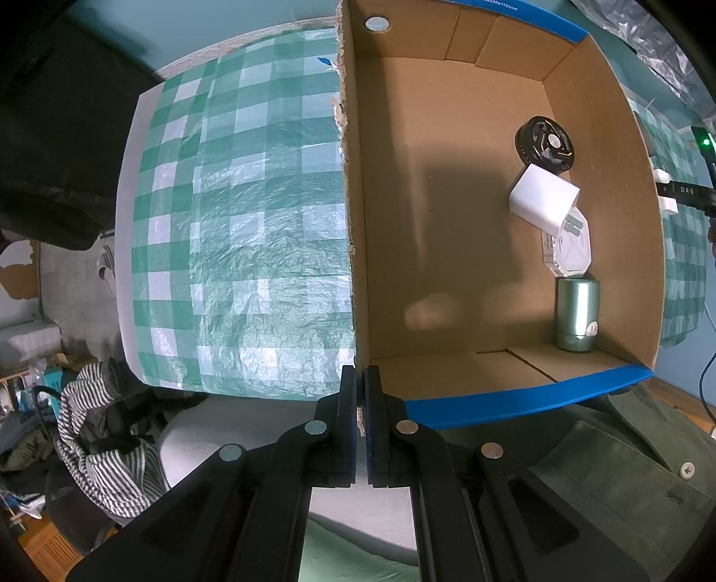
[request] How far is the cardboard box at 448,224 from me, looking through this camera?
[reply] From where the picture was taken, the cardboard box at 448,224 is about 20.9 cm away.
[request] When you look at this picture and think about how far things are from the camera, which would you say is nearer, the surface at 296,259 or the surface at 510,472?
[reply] Between the surface at 510,472 and the surface at 296,259, the nearer to the camera turns out to be the surface at 510,472.
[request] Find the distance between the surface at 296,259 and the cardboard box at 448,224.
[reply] The 3D distance between the surface at 296,259 and the cardboard box at 448,224 comes to 12.9 cm.
